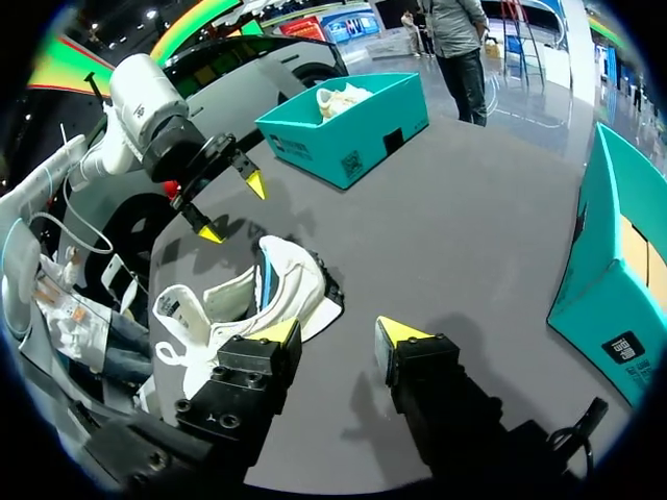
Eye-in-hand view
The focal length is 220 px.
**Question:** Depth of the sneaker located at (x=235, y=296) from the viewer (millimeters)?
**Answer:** about 253 millimeters

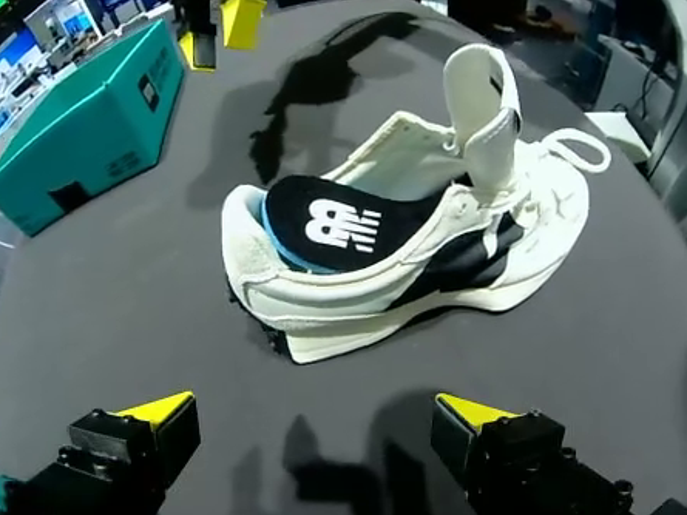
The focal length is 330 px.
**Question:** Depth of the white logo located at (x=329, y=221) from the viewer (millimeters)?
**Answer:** about 172 millimeters

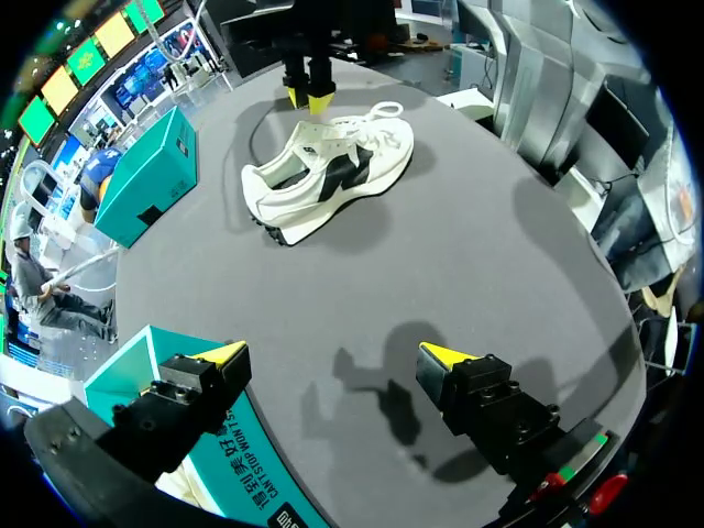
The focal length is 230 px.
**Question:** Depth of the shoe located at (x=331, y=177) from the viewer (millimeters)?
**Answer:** about 286 millimeters

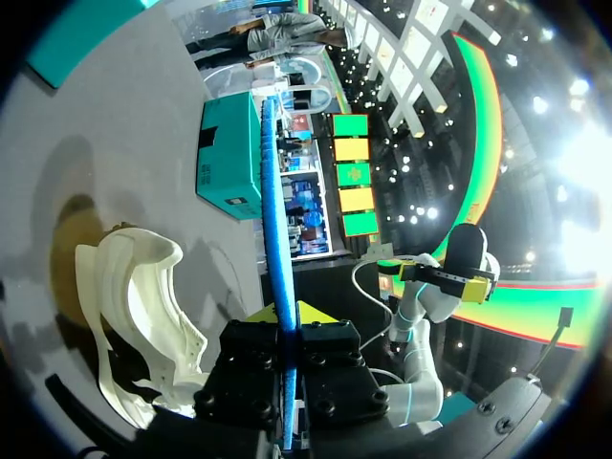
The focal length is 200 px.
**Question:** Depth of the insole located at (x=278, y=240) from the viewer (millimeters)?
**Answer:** about 75 millimeters

